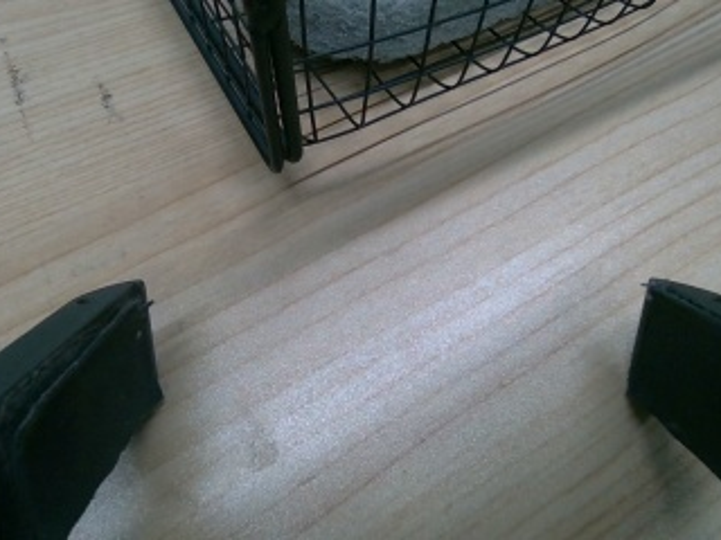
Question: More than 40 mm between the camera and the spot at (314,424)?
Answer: yep

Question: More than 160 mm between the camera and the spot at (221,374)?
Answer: nope

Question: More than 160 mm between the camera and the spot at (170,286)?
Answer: nope

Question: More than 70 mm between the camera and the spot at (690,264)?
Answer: yep

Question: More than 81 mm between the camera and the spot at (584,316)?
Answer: yep

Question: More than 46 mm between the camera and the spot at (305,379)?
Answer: yep

